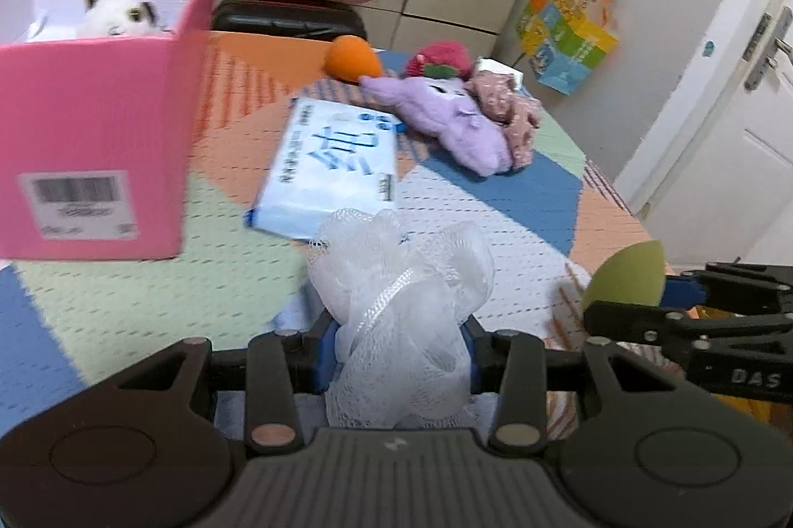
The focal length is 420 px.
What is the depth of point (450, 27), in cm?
116.4
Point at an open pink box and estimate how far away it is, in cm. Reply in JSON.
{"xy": [70, 118], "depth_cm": 11.0}
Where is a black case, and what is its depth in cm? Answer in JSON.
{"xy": [288, 20], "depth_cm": 80.6}
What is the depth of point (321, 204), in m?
0.216
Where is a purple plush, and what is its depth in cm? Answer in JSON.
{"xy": [444, 121], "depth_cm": 29.5}
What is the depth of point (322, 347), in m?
0.112
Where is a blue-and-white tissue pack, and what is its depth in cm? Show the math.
Location: (333, 163)
Edges: (272, 162), (396, 189)
Size in the image = √((396 - 272)² + (189 - 162)²) = 127 px
Physical size ≈ 7.2 cm
Distance = focal length · physical size / size in the image = 420 · 7.2 / 127 = 23.8 cm
